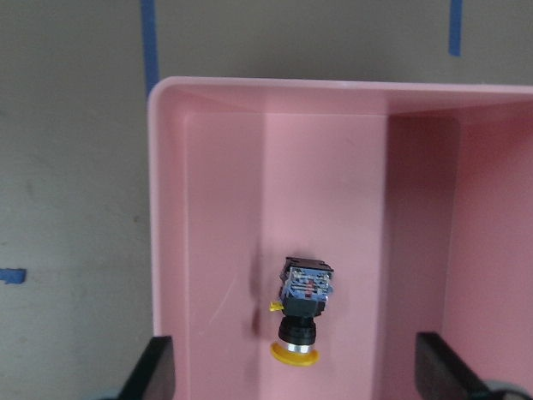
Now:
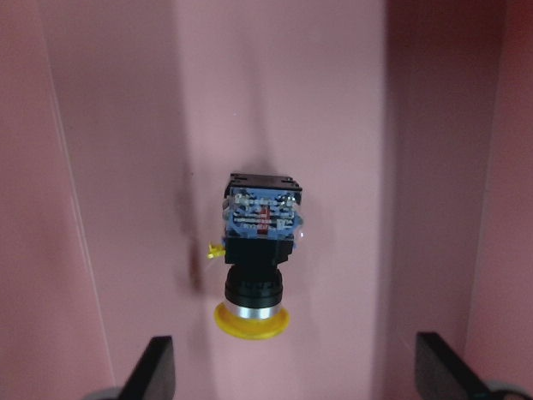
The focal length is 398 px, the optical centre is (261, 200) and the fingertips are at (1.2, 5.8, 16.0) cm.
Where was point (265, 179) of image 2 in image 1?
[309, 262]
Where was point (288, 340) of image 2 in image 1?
[315, 371]
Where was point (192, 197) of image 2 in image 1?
[260, 271]
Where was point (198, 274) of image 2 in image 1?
[258, 324]
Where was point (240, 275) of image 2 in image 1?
[291, 323]
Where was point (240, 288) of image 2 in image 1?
[290, 331]
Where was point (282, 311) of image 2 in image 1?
[313, 350]
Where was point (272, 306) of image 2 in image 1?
[309, 345]
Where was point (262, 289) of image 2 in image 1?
[305, 333]
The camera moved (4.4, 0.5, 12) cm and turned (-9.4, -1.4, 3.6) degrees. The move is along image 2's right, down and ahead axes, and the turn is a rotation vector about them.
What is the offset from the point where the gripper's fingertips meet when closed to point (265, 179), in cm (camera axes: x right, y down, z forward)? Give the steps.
Same point in image 1: (309, 262)
Lens distortion: small
Without the rotation = (309, 262) rotated by (9.4, 1.4, -3.6) degrees = (320, 193)
Parallax in x = 320 - 265 = 55 px
Pixels from centre = 320 - 261 = 59 px
Depth = (focal length * move right - pixels from centre * move ahead) / parallax = (398 * 4.4 - 59 * 12) / 55 = (1751.2 - 708) / 55 = 1043.2 / 55 = 19.0 cm
Right of the camera = (x - centre x) * depth / focal length = (265 - 261) * 19.0 / 398 = 0.2 cm
Down from the camera = (y - centre y) * depth / focal length = (179 - 200) * 19.0 / 398 = -1.0 cm
From the fingertips = (right, down, depth) - fingertips = (0.2, -1.0, 19.0) - (1.2, 5.8, 16.0) = (-1.0, -6.8, 3.0) cm
Between the fingers? no
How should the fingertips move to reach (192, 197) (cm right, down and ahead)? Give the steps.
Same point in image 1: (260, 271)
Lens distortion: small
Without the rotation = (260, 271) rotated by (9.4, 1.4, -3.6) degrees = (272, 205)
Parallax in x = 272 - 192 = 80 px
Pixels from centre = 272 - 261 = 11 px
Depth = (focal length * move right - pixels from centre * move ahead) / parallax = (398 * 4.4 - 11 * 12) / 80 = (1751.2 - 132) / 80 = 1619.2 / 80 = 20.2 cm
Right of the camera = (x - centre x) * depth / focal length = (192 - 261) * 20.2 / 398 = -3.5 cm
Down from the camera = (y - centre y) * depth / focal length = (197 - 200) * 20.2 / 398 = -0.2 cm
From the fingertips = (right, down, depth) - fingertips = (-3.5, -0.2, 20.2) - (1.2, 5.8, 16.0) = (-4.7, -6.0, 4.2) cm
Between the fingers? no
